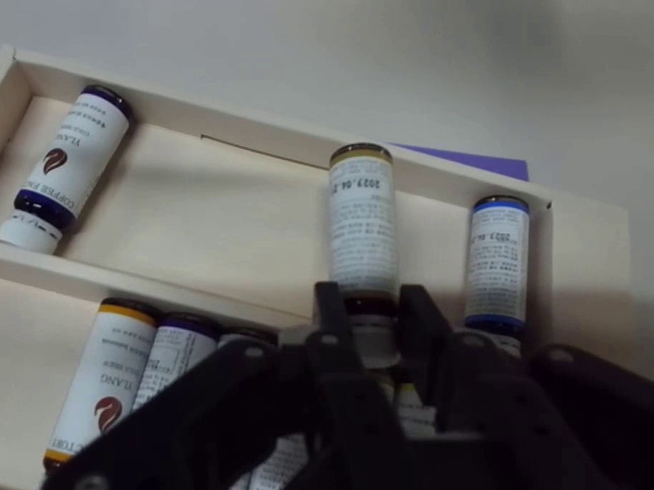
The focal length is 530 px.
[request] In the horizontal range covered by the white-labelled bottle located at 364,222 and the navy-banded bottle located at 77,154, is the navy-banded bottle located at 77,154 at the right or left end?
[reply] left
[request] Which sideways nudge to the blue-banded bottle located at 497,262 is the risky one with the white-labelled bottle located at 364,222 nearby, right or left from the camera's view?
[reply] left
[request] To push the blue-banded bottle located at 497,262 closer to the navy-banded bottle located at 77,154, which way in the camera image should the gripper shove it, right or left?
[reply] left
